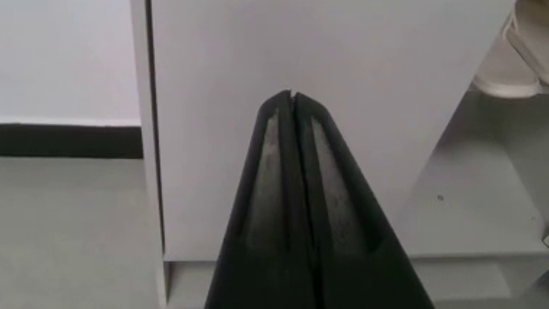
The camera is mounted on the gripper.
Input: Camera distance of the point at [432, 109] in millimeters? Answer in JSON.
Output: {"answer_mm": 372}
Input: How do the point at [369, 31] and the point at [106, 218] compare, which is closer to the camera? Answer in JSON.
Output: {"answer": "point at [369, 31]"}
Input: depth of the point at [110, 116] relative to the point at [376, 124], how much more
In millimeters, please. Answer in JSON.
Output: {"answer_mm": 330}
Input: closest to cam between the point at [254, 94] and the point at [480, 195]? Answer in JSON.
Output: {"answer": "point at [254, 94]"}
Input: Estimate, in the real 3D scene, the distance from the point at [376, 124] to the point at [106, 218]. In millimeters, please. Answer in JSON.
Output: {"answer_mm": 473}
